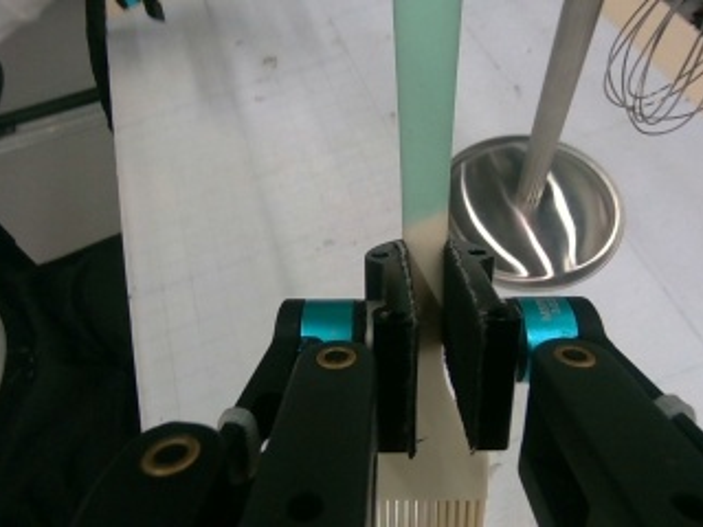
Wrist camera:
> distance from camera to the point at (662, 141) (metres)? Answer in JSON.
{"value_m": 0.386}
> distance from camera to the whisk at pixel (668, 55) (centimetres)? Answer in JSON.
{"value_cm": 43.6}
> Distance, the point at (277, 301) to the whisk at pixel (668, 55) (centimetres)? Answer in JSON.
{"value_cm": 42.9}
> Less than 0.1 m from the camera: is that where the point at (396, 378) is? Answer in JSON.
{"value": true}
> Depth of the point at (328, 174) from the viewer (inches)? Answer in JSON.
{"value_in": 16.4}
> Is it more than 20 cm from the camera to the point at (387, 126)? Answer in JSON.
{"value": true}
